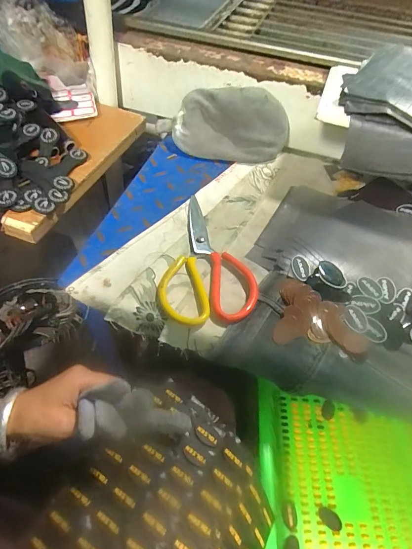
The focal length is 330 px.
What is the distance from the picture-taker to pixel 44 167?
0.454 m

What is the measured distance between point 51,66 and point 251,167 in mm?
414

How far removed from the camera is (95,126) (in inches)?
21.61

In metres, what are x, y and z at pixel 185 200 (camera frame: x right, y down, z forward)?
(-0.031, -0.116, 0.511)

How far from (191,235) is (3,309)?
24.18 inches

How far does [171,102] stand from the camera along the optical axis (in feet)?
2.047

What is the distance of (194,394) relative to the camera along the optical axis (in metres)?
0.375

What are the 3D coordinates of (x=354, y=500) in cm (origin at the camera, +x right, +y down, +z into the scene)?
(21.9, 33.3, 48.4)

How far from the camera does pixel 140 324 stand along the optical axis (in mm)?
398

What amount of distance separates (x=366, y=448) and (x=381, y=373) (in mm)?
245

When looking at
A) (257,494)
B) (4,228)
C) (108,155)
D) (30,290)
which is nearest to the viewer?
(257,494)

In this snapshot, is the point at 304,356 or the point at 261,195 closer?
the point at 304,356

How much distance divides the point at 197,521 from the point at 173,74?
0.621 metres

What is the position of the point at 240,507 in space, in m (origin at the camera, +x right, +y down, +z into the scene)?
(0.035, 0.235, 0.332)

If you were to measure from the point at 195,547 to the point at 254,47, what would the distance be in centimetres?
67.2

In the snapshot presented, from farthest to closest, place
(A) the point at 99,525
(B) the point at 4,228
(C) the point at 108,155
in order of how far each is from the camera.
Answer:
(C) the point at 108,155 → (B) the point at 4,228 → (A) the point at 99,525

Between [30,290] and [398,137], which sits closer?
[398,137]

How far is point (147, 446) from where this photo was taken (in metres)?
0.329

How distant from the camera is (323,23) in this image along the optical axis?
2.517 ft

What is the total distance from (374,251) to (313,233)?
0.087 meters

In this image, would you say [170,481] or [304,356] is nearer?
[170,481]

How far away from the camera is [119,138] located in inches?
20.70

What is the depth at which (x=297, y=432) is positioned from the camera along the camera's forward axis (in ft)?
1.757
